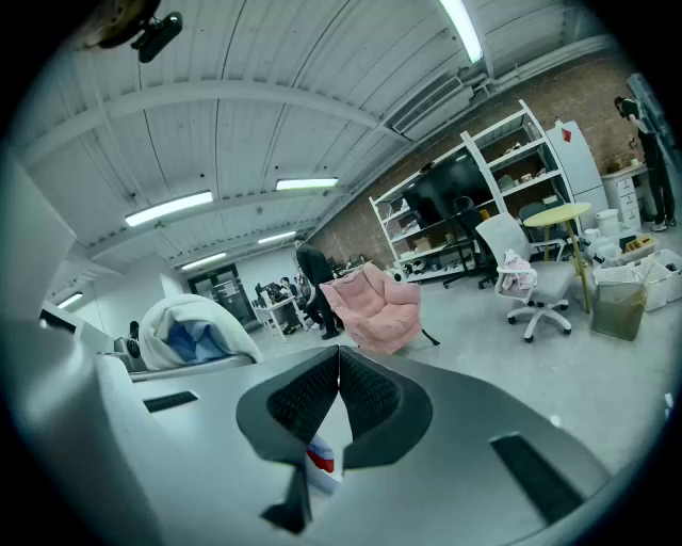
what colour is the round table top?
the round table top is yellow.
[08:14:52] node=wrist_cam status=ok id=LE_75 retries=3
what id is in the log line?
LE_75
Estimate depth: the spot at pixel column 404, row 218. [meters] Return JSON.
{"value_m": 3.3}
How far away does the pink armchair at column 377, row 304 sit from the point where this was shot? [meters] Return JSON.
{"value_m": 1.5}
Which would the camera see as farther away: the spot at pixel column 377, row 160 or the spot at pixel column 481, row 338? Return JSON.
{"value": "spot at pixel column 377, row 160"}
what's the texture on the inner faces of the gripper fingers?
a fine grid of small bumps
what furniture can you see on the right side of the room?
a round table, an office chair, shelves, a drawer unit
